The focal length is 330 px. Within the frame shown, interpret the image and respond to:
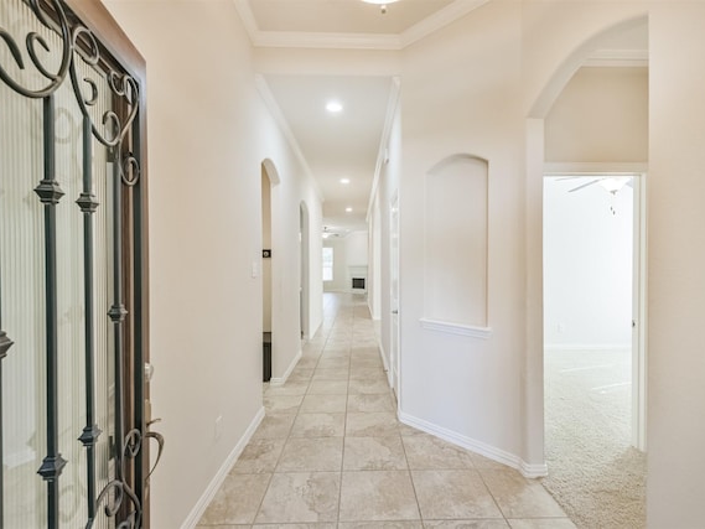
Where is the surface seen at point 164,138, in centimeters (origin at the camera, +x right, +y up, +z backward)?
(-82, 56, -149)

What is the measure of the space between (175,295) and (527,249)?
2.00 m

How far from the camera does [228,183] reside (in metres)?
2.20

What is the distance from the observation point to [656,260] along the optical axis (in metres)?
1.11

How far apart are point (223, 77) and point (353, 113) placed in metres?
1.58

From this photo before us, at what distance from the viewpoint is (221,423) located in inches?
82.0

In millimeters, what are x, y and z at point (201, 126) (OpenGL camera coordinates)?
(-817, 749, -1832)

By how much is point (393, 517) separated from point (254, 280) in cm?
193

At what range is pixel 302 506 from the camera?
1.87 m

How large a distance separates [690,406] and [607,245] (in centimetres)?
473

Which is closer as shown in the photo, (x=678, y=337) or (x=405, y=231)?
(x=678, y=337)

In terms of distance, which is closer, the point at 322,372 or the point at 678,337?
the point at 678,337

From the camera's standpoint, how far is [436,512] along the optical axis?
179 centimetres

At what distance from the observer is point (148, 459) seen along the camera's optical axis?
122cm

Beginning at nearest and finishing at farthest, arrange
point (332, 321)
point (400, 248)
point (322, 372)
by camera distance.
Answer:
1. point (400, 248)
2. point (322, 372)
3. point (332, 321)

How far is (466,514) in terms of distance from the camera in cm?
177

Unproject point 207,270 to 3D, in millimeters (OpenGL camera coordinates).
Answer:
(-813, -35, -1900)

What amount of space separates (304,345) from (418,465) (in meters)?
3.54

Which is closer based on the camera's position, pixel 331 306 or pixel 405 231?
pixel 405 231

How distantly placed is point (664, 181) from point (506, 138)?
1250mm

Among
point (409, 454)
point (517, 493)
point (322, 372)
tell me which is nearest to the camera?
point (517, 493)

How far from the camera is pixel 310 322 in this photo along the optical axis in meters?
5.95

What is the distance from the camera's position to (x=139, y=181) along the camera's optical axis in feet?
3.86
